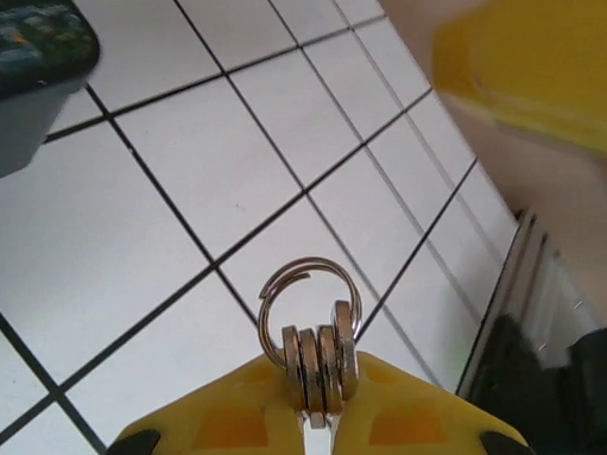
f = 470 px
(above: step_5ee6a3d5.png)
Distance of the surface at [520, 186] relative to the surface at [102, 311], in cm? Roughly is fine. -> 55 cm.
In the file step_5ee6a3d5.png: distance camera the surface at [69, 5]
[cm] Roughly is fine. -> 16 cm.
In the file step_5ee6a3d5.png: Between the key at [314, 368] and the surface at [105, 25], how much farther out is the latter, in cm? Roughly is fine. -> 20 cm.
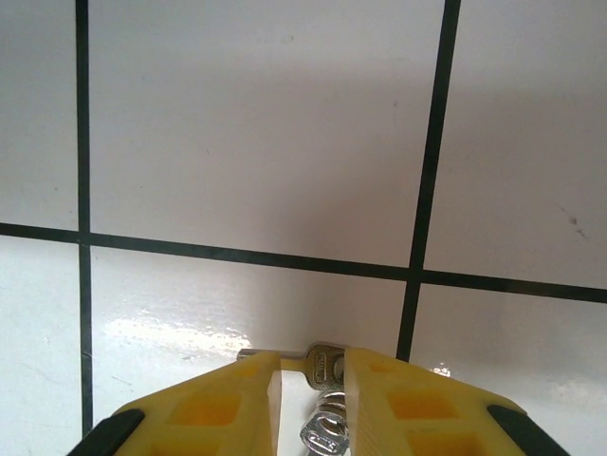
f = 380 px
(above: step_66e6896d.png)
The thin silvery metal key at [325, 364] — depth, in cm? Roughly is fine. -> 11 cm.
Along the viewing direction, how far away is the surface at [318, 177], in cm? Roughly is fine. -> 10 cm.
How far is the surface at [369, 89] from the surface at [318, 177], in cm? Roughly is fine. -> 3 cm.
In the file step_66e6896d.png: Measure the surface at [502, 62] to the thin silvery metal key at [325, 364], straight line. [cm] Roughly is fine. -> 10 cm.
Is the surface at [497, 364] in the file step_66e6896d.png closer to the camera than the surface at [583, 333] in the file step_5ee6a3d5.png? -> Yes.
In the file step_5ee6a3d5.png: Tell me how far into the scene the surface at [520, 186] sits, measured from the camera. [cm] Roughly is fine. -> 61 cm.
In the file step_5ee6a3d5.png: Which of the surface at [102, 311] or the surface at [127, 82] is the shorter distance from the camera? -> The surface at [102, 311].
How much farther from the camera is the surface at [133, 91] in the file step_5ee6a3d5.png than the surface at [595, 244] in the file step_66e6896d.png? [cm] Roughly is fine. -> 17 cm.
